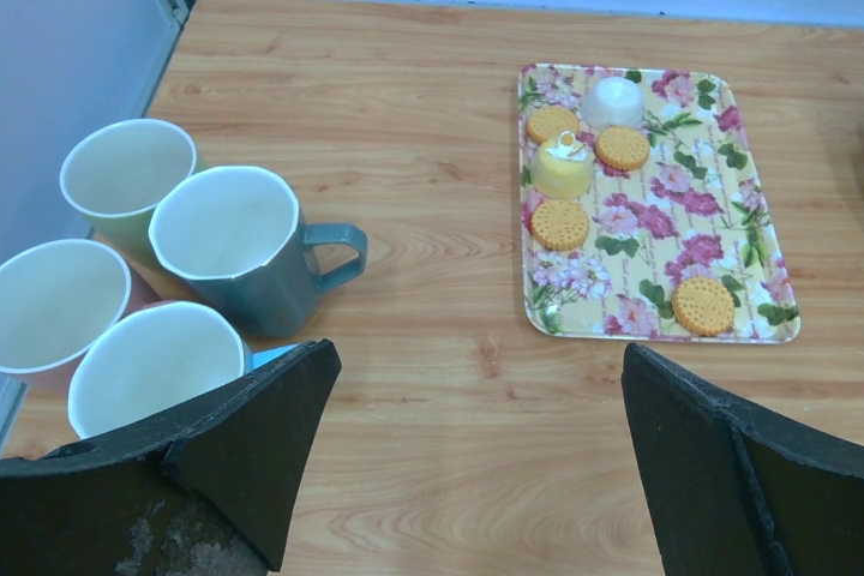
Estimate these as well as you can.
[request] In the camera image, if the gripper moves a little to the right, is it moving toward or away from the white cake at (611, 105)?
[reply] toward
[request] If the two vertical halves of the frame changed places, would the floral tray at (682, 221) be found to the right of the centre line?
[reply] no
